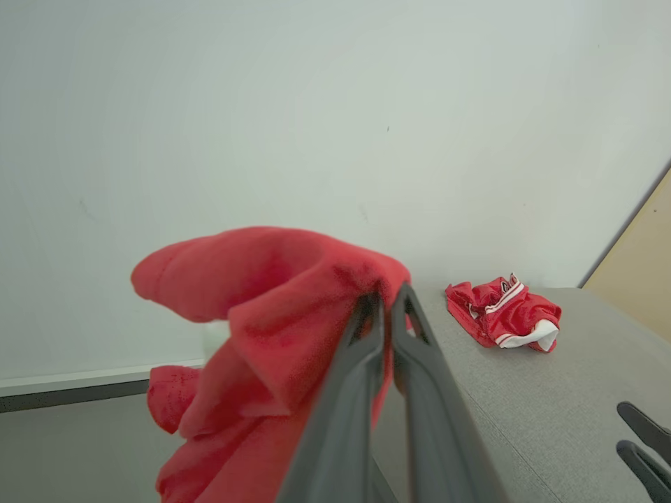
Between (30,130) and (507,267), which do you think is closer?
(30,130)

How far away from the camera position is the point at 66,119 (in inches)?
16.53

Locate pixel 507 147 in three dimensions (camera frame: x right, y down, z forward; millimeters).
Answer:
(407, -249, 774)

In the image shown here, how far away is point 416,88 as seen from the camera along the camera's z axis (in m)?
0.593

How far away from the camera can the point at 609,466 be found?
39.2 centimetres

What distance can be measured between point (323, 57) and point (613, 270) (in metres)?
1.593

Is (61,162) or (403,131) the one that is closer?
(61,162)

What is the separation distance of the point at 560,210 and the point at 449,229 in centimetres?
51.6

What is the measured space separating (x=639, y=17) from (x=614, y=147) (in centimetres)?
39.7

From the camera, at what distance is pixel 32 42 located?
0.374 meters

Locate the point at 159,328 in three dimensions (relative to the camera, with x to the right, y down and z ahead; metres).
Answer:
(-0.304, 0.135, 0.625)

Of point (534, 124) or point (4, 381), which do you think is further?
point (534, 124)

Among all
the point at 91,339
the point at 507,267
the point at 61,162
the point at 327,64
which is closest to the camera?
the point at 61,162

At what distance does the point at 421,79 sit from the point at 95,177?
51.0cm

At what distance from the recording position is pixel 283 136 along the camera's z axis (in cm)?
54.0

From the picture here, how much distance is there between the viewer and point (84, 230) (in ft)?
1.611

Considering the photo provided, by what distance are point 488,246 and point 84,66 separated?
935 mm

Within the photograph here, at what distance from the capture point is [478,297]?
619 millimetres

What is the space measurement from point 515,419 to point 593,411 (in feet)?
0.502

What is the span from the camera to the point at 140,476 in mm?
551

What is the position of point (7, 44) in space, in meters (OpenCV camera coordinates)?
(-0.326, -0.207, 0.366)

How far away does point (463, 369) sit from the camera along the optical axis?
0.505 m

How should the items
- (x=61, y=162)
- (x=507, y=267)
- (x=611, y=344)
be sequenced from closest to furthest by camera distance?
(x=61, y=162) → (x=611, y=344) → (x=507, y=267)
